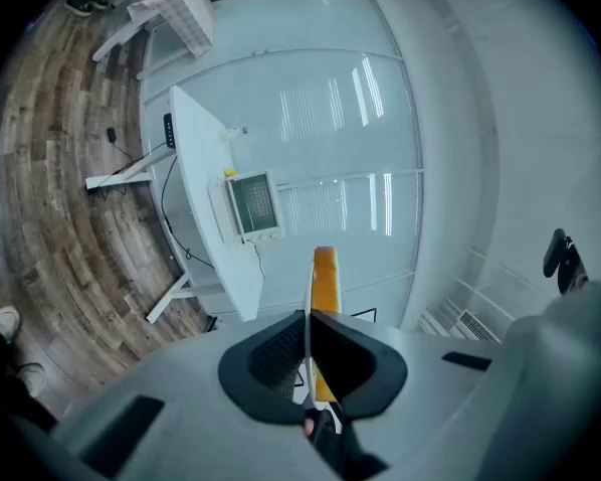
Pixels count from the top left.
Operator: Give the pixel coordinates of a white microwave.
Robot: (253, 203)
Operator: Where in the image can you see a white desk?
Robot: (201, 170)
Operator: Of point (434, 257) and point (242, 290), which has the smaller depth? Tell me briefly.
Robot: Between point (434, 257) and point (242, 290), the one that comes first in depth is point (242, 290).
